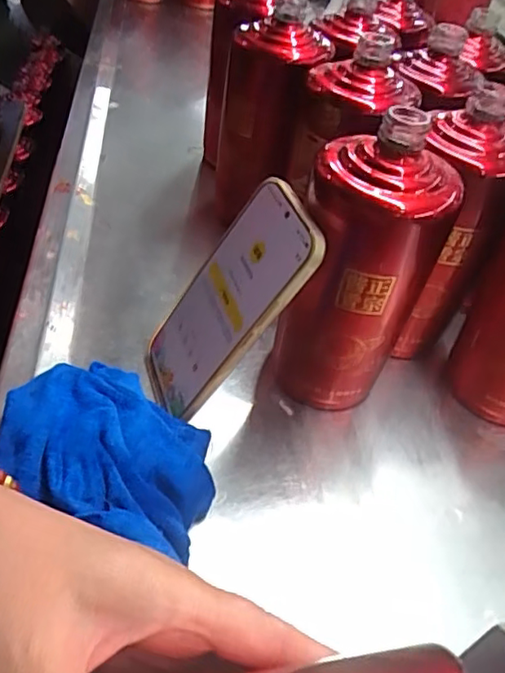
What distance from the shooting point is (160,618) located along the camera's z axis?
7.73 inches

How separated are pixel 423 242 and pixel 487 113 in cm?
9.8

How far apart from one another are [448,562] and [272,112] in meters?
0.338

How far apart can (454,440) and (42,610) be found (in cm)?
31.0

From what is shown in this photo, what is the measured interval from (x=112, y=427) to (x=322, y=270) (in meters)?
0.151

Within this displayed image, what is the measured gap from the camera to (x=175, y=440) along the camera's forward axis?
0.346 metres

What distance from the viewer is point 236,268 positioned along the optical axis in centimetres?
35.6

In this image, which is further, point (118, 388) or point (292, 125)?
point (292, 125)

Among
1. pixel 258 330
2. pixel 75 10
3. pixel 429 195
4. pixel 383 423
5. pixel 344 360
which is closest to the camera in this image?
pixel 429 195

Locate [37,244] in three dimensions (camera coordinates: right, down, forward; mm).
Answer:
(-179, -77, 481)

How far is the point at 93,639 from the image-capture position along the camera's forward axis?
0.615ft

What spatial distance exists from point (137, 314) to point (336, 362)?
16.5cm

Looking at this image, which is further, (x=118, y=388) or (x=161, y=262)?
(x=161, y=262)

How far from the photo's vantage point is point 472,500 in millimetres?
383

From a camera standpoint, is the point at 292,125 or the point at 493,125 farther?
the point at 292,125

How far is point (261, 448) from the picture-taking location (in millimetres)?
387

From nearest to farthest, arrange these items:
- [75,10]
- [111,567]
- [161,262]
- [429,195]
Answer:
[111,567] → [429,195] → [161,262] → [75,10]

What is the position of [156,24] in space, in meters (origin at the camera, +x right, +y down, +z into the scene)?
(-0.170, -0.554, 1.000)

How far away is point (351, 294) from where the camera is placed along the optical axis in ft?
1.098

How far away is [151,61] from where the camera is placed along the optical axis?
97.9 centimetres

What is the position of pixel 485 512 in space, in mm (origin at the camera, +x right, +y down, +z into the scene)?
(145, 109, 379)

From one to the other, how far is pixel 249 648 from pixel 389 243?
0.196 m

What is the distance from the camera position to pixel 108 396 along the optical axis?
1.172 feet
